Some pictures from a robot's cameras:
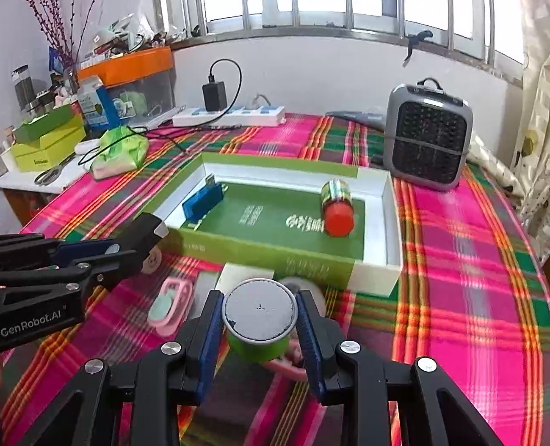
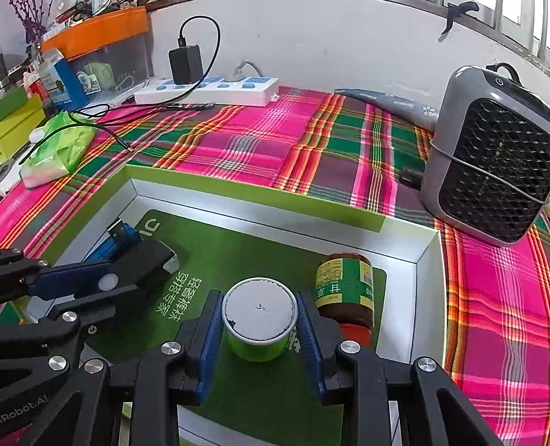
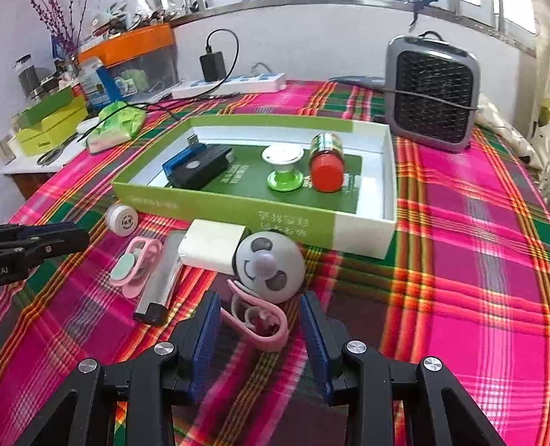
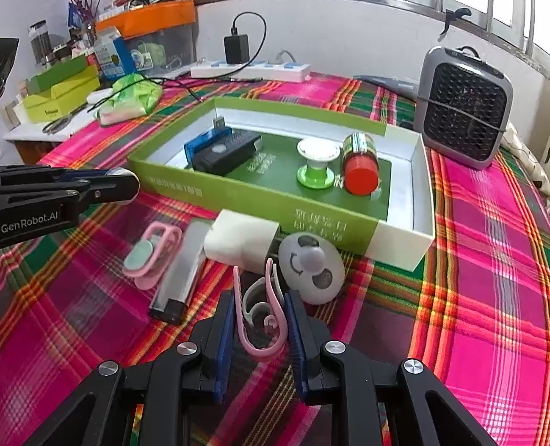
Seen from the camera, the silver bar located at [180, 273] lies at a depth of 14.7 centimeters.
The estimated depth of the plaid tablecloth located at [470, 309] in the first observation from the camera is 17.0 centimeters.
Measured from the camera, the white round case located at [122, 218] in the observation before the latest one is 19.3 centimeters away.
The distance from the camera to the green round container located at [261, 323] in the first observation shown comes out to 10.3 centimeters.
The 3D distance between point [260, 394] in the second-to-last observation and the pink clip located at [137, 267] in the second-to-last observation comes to 11.2 centimeters.
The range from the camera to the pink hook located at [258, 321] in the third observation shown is 13.5 centimeters.
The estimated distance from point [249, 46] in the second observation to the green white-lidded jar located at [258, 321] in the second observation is 57.0 centimeters.
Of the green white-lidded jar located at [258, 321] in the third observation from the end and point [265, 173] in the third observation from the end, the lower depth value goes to the green white-lidded jar located at [258, 321] in the third observation from the end.
